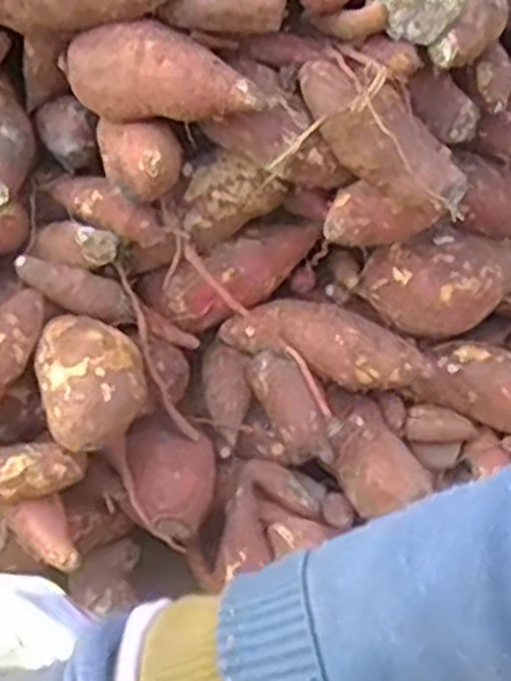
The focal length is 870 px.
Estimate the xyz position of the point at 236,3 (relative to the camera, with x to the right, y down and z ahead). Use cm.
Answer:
(-1.1, -20.6, 53.5)

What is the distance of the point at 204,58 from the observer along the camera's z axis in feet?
1.806

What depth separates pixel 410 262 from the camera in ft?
2.189

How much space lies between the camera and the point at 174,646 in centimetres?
32.8

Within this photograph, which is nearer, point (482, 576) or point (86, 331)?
point (482, 576)

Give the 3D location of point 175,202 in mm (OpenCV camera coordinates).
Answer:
(-58, -100, 638)

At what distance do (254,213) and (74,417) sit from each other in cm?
19.8

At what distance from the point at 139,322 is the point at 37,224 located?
106 millimetres

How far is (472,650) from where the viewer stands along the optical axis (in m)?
0.275

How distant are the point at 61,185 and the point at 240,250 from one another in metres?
0.140

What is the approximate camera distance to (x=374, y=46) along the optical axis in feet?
1.867

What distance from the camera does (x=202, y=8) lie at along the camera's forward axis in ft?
1.781

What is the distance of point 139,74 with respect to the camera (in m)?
0.556

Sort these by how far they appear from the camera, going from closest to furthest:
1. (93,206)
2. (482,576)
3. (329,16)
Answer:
(482,576) → (329,16) → (93,206)

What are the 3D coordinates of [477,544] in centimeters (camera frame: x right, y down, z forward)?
(7.2, 6.6, 27.9)

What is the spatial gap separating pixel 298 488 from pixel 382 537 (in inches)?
15.15

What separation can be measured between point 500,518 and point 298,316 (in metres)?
0.405

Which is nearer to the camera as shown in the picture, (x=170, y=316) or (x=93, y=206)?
(x=93, y=206)

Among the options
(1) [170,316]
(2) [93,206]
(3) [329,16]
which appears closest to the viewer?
(3) [329,16]

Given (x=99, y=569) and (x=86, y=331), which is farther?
(x=99, y=569)

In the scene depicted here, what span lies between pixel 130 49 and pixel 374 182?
18.0 centimetres

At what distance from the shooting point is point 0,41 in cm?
60.8

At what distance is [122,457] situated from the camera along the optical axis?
64.8 centimetres
